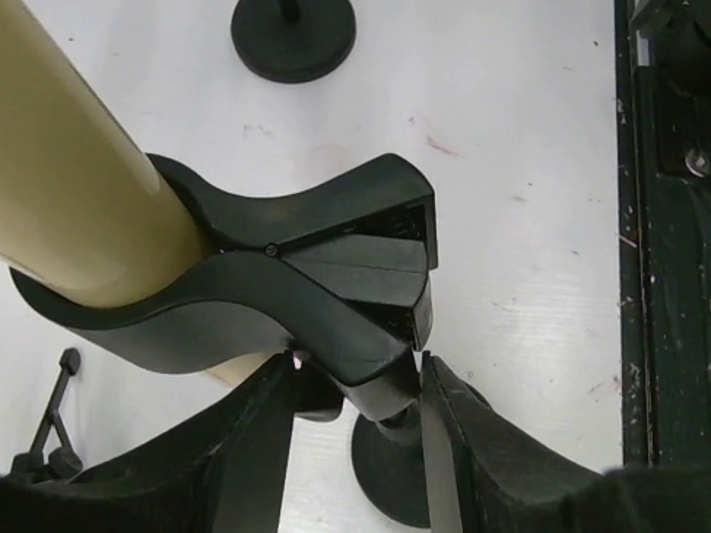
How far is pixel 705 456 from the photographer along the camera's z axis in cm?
40.5

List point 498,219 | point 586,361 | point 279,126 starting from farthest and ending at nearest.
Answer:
point 279,126 → point 498,219 → point 586,361

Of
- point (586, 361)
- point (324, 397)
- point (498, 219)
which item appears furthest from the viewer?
point (498, 219)

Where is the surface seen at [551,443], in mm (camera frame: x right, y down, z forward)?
(147, 133, 416)

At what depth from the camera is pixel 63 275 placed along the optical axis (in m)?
0.11

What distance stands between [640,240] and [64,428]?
1.544ft

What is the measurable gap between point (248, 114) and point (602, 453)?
408mm

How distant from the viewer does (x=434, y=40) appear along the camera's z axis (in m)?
0.54

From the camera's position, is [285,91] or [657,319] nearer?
[657,319]

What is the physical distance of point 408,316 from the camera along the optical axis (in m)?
0.12

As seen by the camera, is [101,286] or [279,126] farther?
[279,126]

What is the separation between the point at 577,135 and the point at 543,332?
18.3 cm

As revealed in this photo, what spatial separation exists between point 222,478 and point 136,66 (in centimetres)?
54.6

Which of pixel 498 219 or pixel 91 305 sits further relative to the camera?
pixel 498 219

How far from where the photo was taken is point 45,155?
9.4 cm

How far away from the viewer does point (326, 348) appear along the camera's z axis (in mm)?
113

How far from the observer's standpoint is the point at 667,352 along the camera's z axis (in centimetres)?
43.4

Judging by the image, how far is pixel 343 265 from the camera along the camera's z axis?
12.2 cm

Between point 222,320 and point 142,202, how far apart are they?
0.03 meters

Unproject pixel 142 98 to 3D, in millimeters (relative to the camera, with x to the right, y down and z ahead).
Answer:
(-193, -152, 535)

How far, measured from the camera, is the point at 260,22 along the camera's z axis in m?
0.54

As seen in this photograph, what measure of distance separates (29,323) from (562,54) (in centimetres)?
51.9

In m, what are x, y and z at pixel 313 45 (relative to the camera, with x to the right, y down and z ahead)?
(-0.038, -0.198, 0.529)
